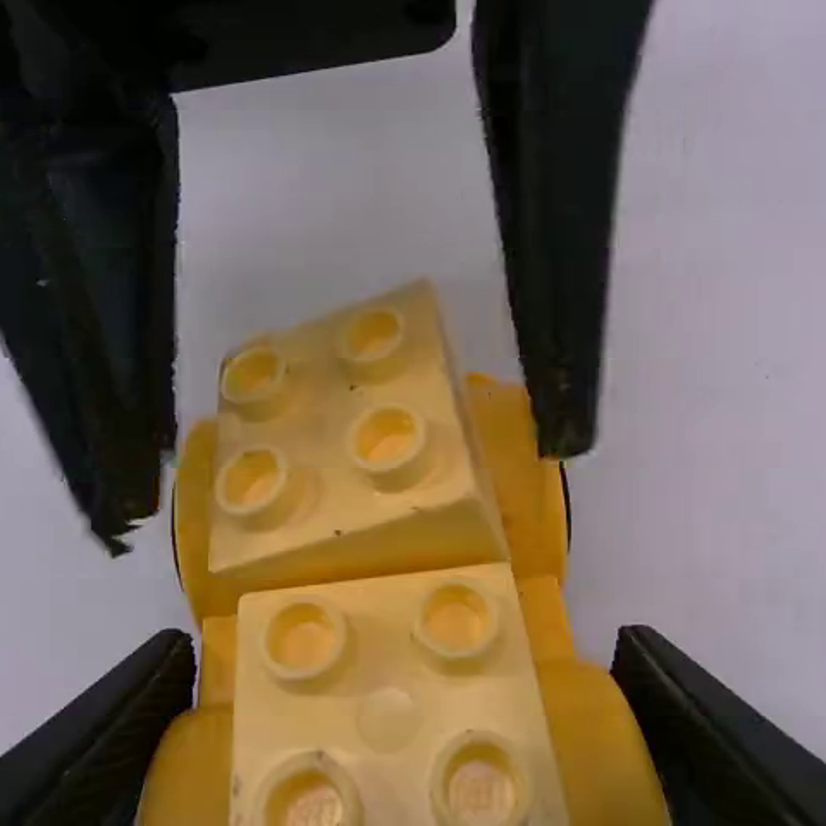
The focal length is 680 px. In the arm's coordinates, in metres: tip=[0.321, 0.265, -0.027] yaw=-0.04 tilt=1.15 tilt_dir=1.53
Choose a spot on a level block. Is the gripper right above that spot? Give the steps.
Level block: at (393, 690)
Spot straight below the gripper: (414, 668)
Gap right in the image ≈ -0.003 m
Gap up in the image ≈ -0.012 m
Image right, in the arm's axes = (cos(yaw), sin(yaw)) = (cos(-0.04), sin(-0.04)) = (0.999, -0.040)
Image up, in the arm's axes = (-sin(yaw), cos(yaw)) = (0.040, 0.999)
Move = gap right * image right + gap up * image up = -0.003 * (0.999, -0.040) + (-0.012) * (0.040, 0.999) = (-0.003, -0.012) m
New position = tip + move = (0.321, 0.265) + (-0.003, -0.012) = (0.318, 0.253) m
Distance to move = sqrt((-0.003)^2 + (-0.012)^2) = 0.012 m
Lined up (within 0.02 m)? 0.012 < 0.02, so yes
